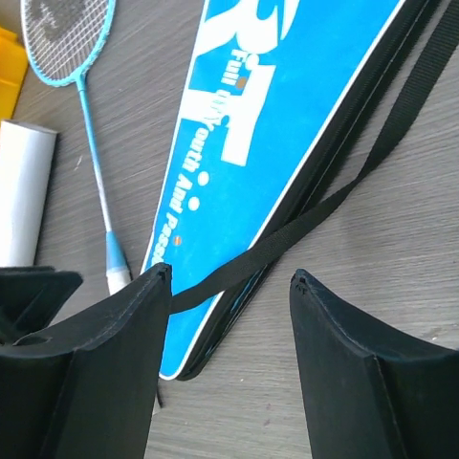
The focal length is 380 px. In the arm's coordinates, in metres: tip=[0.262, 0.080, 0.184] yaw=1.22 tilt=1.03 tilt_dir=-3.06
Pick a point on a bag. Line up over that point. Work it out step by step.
Bag: at (284, 85)
Spot straight below the gripper: (358, 256)
Gap right in the picture ≈ -0.046 m
Gap up in the picture ≈ 0.130 m
Picture right, in the arm's axes = (cos(yaw), sin(yaw)) = (cos(1.22), sin(1.22)) = (0.344, 0.939)
Picture up, in the arm's axes = (-sin(yaw), cos(yaw)) = (-0.939, 0.344)
Move = gap right × picture right + gap up × picture up = -0.046 × (0.344, 0.939) + 0.130 × (-0.939, 0.344) = (-0.138, 0.002) m
Goal = tip + move = (0.262, 0.080) + (-0.138, 0.002) = (0.124, 0.082) m
Distance to move = √((-0.138)² + 0.002²) = 0.138 m
Lined up before the move (within 0.02 m)? 0.138 ≥ 0.02, so no
